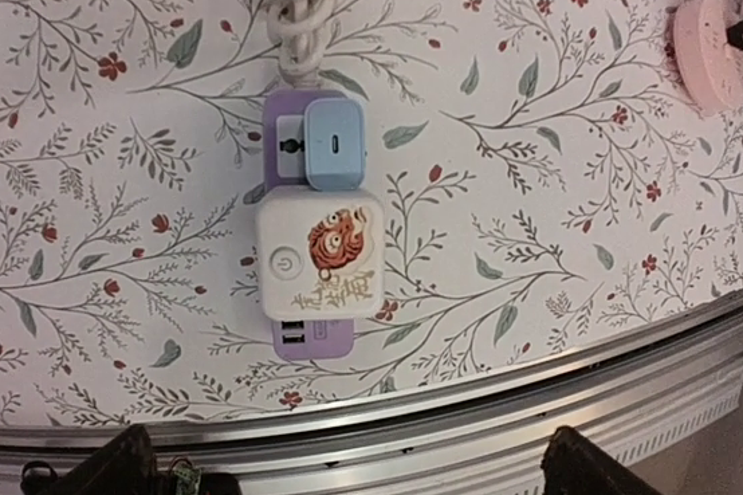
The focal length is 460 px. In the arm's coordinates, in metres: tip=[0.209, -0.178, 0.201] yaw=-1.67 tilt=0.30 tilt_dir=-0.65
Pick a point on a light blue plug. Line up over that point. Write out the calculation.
Light blue plug: at (333, 118)
Where the gripper would land: (310, 301)
Offset right in the picture ≈ 0.013 m
Offset up in the picture ≈ 0.080 m
Picture right, in the arm's axes = (cos(yaw), sin(yaw)) = (cos(-1.67), sin(-1.67)) = (-0.099, -0.995)
Picture up, in the arm's axes = (-sin(yaw), cos(yaw)) = (0.995, -0.099)
Move = offset right × picture right + offset up × picture up = 0.013 × (-0.099, -0.995) + 0.080 × (0.995, -0.099) = (0.078, -0.021) m
Target = tip + move = (0.209, -0.178) + (0.078, -0.021) = (0.287, -0.199) m
Length of the move = √(0.078² + (-0.021)²) = 0.081 m
Lined up already (within 0.02 m)? 0.081 ≥ 0.02, so no
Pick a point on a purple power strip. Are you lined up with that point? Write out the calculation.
Purple power strip: at (297, 340)
Where the gripper would land: (310, 301)
Offset right in the picture ≈ -0.004 m
Offset up in the picture ≈ -0.046 m
Picture right, in the arm's axes = (cos(yaw), sin(yaw)) = (cos(-1.67), sin(-1.67)) = (-0.099, -0.995)
Picture up, in the arm's axes = (-sin(yaw), cos(yaw)) = (0.995, -0.099)
Move = offset right × picture right + offset up × picture up = -0.004 × (-0.099, -0.995) + (-0.046) × (0.995, -0.099) = (-0.045, 0.009) m
Target = tip + move = (0.209, -0.178) + (-0.045, 0.009) = (0.164, -0.169) m
Length of the move = √((-0.045)² + 0.009²) = 0.046 m
Lined up (within 0.02 m)? 0.046 ≥ 0.02, so no
